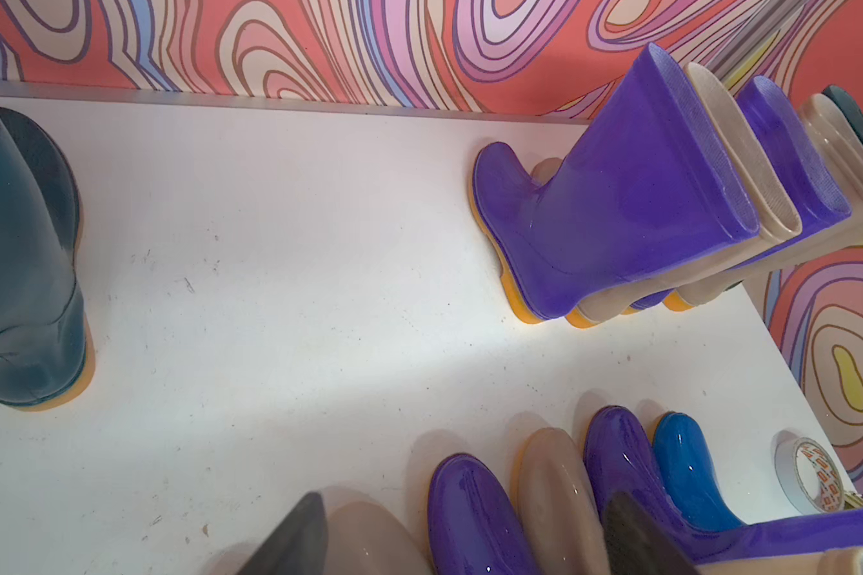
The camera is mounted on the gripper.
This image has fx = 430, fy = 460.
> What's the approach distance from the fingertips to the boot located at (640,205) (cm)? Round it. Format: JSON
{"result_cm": 29}
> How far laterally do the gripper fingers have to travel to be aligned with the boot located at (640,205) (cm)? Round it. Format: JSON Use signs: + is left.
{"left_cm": -15}
